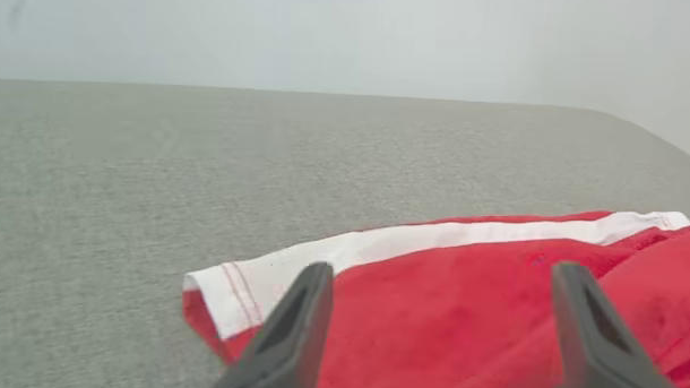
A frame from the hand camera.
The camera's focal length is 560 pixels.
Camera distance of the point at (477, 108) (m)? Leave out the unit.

0.516

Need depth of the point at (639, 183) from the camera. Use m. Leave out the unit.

0.455

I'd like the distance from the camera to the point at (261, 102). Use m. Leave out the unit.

0.410

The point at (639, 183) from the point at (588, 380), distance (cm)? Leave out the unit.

44.4

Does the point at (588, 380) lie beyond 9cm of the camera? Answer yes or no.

no

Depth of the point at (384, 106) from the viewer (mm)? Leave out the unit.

459

